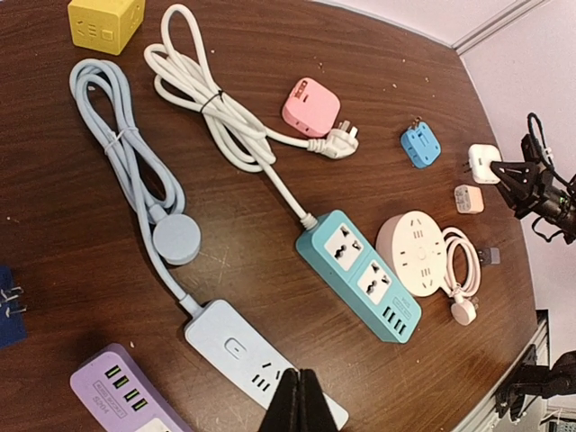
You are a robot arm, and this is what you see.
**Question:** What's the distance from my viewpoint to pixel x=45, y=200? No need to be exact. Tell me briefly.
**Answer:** The camera is 194 millimetres from pixel x=45, y=200.

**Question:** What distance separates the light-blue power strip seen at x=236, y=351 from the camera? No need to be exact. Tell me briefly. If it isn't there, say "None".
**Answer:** Around 217 millimetres.

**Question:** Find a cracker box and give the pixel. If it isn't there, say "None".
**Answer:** None

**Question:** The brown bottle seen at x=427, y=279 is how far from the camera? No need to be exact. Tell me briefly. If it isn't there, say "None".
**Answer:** None

